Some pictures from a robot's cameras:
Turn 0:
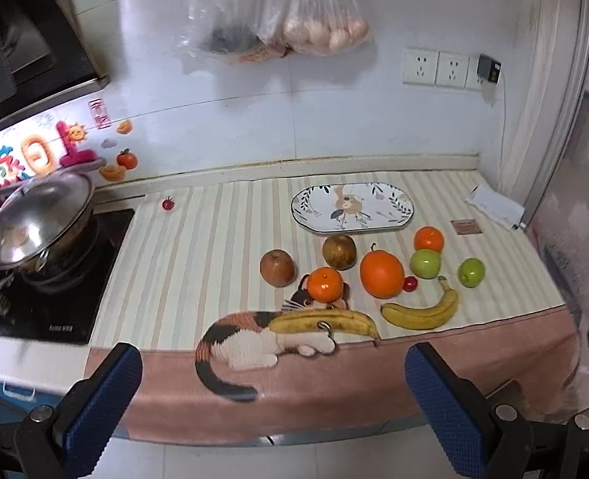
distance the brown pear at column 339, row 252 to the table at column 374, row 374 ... 9.2 in.
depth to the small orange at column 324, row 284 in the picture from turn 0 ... 21.7 in.
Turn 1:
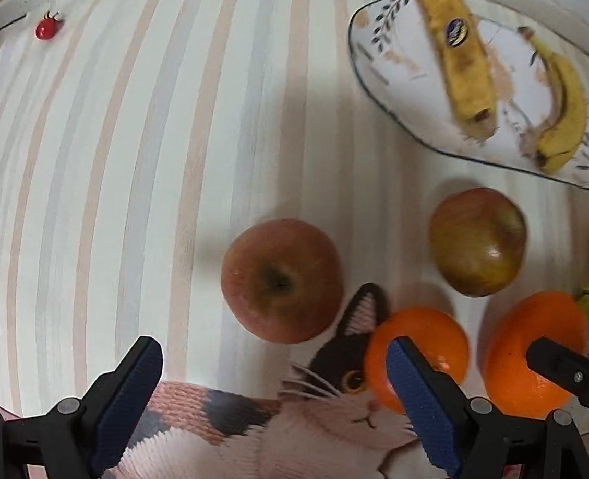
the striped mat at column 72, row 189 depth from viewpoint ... 8.0 in.
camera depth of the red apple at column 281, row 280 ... 5.8 in.
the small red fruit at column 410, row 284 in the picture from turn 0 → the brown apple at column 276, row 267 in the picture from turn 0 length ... 10.0 in.
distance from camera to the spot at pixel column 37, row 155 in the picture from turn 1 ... 8.1 in.
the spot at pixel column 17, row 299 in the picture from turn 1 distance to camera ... 7.4 in.
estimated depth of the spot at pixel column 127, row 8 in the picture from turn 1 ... 9.0 in.
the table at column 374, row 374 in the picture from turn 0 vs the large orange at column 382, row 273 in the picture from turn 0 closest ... The table.
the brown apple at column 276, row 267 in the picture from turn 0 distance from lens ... 22.5 in.
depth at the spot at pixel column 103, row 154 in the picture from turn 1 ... 8.2 in.
